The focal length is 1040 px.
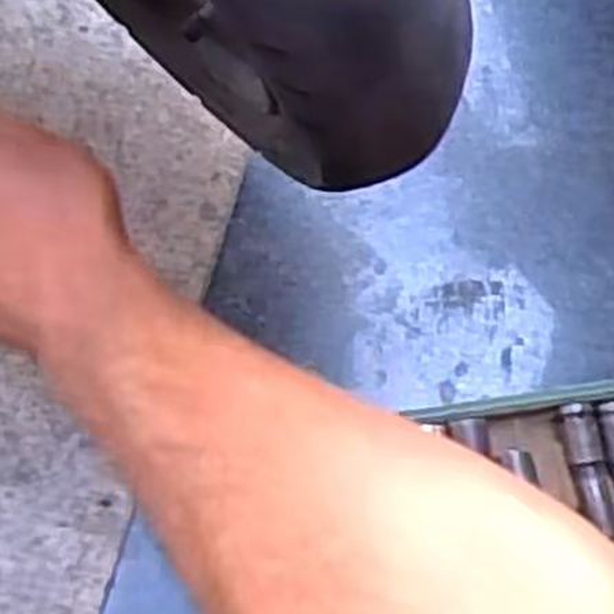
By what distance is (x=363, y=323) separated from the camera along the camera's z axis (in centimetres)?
67.8

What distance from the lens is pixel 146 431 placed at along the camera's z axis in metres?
0.319

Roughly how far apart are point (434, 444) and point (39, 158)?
0.614ft

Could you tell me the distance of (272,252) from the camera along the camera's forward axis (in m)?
0.687

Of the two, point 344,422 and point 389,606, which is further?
point 344,422

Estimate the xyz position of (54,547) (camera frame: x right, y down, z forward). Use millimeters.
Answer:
(-152, 144, 629)

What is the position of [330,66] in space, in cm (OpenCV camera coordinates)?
(0.7, -7.5, 31.9)

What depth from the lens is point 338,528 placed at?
0.884ft

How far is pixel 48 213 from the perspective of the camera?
1.220ft

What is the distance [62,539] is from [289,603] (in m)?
0.396

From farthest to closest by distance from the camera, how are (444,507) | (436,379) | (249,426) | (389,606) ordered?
(436,379), (249,426), (444,507), (389,606)

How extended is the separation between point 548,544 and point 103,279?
6.63 inches

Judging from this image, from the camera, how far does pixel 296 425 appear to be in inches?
11.81

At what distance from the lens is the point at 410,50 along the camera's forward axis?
0.330m

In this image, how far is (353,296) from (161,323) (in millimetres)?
354

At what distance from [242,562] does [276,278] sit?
40.9 centimetres

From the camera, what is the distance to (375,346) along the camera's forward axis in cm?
67.4

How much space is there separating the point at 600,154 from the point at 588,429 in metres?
0.199

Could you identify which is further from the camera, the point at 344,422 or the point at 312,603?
the point at 344,422

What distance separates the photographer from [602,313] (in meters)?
0.688

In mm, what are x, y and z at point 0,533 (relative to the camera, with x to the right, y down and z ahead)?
(-186, 137, 630)

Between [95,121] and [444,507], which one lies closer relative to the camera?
[444,507]

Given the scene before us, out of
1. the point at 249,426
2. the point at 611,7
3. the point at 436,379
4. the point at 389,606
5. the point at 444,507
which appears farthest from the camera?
the point at 611,7
